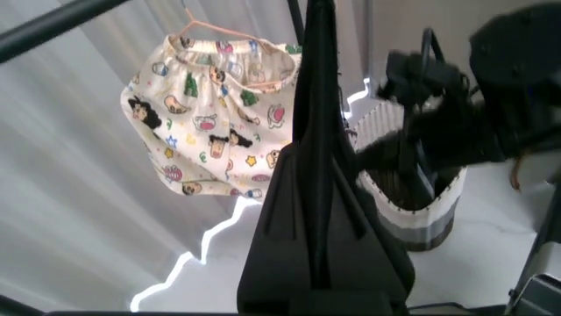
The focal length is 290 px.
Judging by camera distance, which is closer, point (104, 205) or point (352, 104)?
point (104, 205)

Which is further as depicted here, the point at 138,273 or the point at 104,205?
the point at 138,273

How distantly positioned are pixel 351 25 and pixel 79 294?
1.748m

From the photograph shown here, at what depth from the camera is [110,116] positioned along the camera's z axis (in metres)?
0.874

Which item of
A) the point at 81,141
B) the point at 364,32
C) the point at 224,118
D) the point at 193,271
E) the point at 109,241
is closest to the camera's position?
the point at 224,118

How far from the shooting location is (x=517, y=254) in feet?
3.265

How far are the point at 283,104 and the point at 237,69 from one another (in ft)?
0.374

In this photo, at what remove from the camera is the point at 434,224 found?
847 mm

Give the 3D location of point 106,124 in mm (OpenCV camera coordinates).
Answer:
(-536, -112, 876)

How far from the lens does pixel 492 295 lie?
935 millimetres

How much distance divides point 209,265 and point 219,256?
0.056 m

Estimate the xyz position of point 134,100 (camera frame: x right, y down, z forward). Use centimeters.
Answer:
(-27.5, -11.4, 53.8)

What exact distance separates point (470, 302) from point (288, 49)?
1.018 metres

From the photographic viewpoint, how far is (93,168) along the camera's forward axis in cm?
90.2

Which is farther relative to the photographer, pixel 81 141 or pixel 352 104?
pixel 352 104

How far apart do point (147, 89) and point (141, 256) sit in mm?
933

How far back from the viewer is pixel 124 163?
38.10 inches

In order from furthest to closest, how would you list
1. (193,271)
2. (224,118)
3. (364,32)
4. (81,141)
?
(364,32), (193,271), (81,141), (224,118)

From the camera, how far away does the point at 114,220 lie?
1.036 metres

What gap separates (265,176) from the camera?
634 millimetres

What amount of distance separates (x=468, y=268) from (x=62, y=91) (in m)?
1.406

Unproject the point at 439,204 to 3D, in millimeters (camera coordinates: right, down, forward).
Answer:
(427, 118, 751)

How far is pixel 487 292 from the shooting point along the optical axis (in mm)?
942
